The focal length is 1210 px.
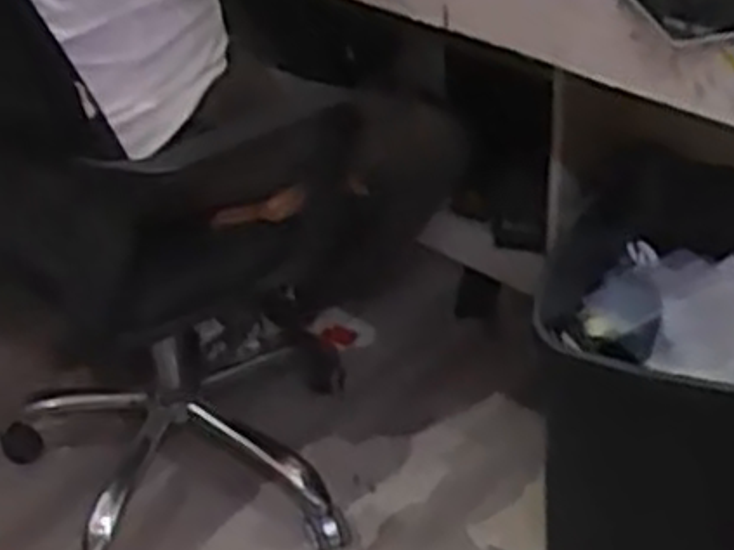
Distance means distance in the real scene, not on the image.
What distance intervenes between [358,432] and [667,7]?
0.868 metres

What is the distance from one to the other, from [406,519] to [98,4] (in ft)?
2.972

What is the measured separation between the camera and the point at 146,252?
1.392m

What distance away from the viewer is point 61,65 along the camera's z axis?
129.6 centimetres

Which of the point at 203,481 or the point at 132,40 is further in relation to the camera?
the point at 203,481

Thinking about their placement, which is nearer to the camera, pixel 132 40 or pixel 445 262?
pixel 132 40

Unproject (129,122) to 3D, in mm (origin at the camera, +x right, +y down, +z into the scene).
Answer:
(-295, -189, 1478)

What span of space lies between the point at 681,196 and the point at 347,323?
2.380ft

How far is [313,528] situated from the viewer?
179.2 centimetres

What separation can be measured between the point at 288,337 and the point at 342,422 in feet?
0.555

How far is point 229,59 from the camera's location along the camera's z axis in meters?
1.702

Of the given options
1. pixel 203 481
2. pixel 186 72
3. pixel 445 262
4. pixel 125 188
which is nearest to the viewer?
pixel 125 188

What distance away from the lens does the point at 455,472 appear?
191.6cm

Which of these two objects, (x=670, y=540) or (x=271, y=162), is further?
(x=670, y=540)

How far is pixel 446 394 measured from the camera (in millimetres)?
2038

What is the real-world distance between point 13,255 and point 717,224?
94.2 cm

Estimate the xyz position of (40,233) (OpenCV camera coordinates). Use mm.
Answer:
(-400, -51, 1457)

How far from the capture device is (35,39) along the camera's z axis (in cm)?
126.9

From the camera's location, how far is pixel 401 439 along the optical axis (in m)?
2.007

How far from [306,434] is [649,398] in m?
0.562

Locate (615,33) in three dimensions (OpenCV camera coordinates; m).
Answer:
(0.304, -0.297, 1.509)

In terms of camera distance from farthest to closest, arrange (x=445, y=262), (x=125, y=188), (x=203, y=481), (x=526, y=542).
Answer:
(x=445, y=262) > (x=203, y=481) > (x=526, y=542) > (x=125, y=188)

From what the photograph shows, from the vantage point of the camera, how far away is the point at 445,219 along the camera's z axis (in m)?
2.206
